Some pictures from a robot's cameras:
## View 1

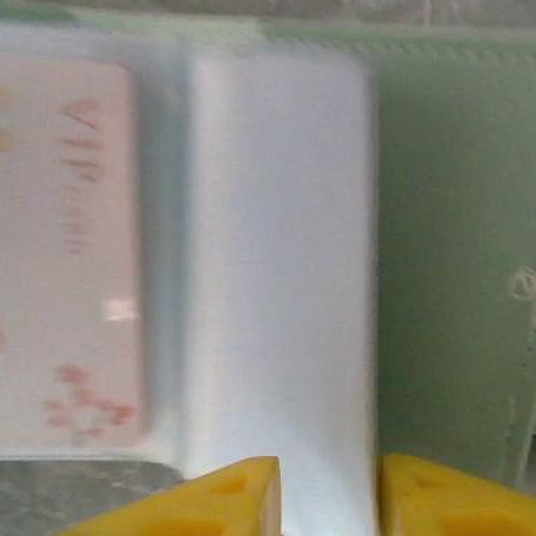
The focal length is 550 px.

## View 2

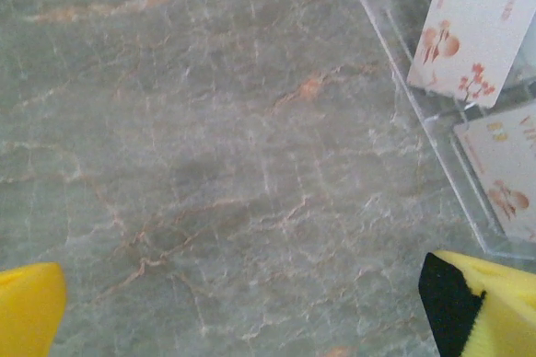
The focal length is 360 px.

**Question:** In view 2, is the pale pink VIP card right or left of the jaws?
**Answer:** right

